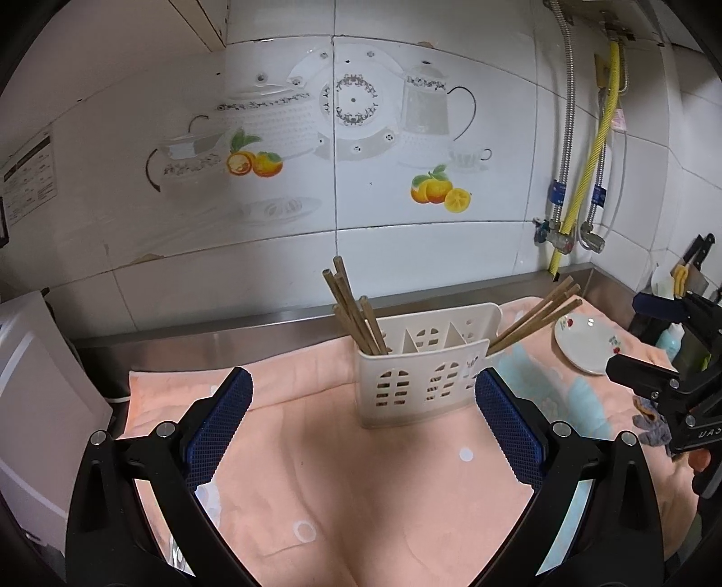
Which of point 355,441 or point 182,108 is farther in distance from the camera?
point 355,441

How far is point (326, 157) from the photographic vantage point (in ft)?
0.959

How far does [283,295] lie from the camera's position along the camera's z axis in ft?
1.209

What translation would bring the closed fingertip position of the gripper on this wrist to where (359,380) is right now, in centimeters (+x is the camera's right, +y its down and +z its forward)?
(-0.4, 6.5, 17.1)

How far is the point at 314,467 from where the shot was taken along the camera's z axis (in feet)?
0.943

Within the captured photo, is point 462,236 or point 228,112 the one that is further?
point 462,236

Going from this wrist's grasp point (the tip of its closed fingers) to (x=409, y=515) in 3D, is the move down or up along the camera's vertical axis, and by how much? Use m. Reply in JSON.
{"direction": "down", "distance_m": 0.215}

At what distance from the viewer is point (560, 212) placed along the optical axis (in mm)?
387

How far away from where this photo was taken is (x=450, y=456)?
0.977 feet

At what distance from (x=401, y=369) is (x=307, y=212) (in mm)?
210

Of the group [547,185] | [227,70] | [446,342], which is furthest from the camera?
[547,185]

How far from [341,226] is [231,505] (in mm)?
375

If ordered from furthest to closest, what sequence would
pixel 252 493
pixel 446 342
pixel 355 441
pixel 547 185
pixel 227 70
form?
pixel 547 185 → pixel 446 342 → pixel 355 441 → pixel 252 493 → pixel 227 70

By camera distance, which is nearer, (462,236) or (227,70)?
(227,70)

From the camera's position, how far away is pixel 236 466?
274mm

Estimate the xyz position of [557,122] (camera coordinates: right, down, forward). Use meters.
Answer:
(0.344, -0.300, 0.331)

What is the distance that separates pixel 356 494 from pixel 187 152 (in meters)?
0.434

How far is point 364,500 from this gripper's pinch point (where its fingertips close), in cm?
23.6

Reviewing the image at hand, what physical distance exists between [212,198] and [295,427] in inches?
12.16

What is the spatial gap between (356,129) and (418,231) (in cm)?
16.3

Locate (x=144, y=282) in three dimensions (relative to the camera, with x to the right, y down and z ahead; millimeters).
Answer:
(-301, -12, 294)

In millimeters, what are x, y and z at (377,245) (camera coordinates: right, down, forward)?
(18, -62, 370)

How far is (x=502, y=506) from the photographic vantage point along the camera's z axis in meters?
0.225

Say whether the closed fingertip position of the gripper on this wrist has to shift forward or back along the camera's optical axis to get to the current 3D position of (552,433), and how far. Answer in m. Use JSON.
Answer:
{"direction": "back", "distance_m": 0.068}

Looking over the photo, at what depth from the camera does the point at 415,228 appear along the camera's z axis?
0.373 metres

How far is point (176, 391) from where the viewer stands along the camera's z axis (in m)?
0.342

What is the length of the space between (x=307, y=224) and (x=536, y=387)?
43.6cm
